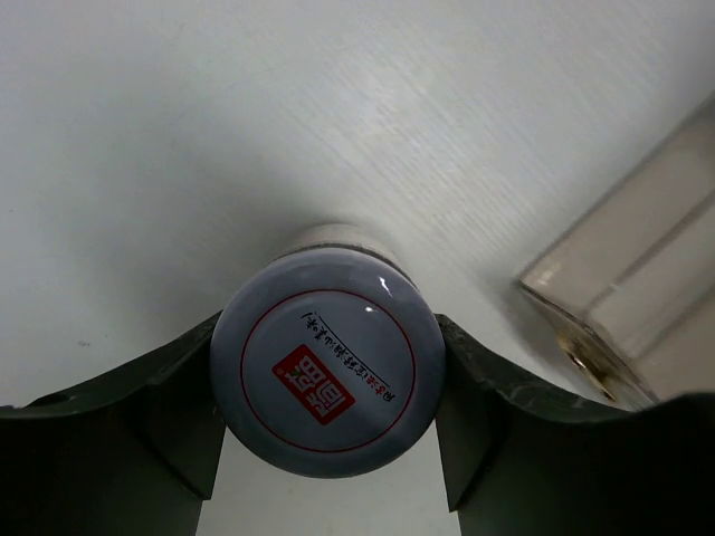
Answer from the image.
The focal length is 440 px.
Can you see whether the spot at (371, 409) or the spot at (540, 438) is farther from the camera?
the spot at (371, 409)
what is distance of the spot at (231, 317) to the camera
approximately 109 millimetres
Can you tell how far the spot at (171, 70) is from the camera?
approximately 195 millimetres
How distant is the spot at (22, 289) from the spot at (171, 70)?
approximately 129 millimetres
Can you tell how far the spot at (570, 27) is from the camera?
approximately 197 millimetres
What depth does the camera see the spot at (22, 289) at?
approximately 214 millimetres
How much distance separates the camera from the spot at (439, 78)?
approximately 200 millimetres
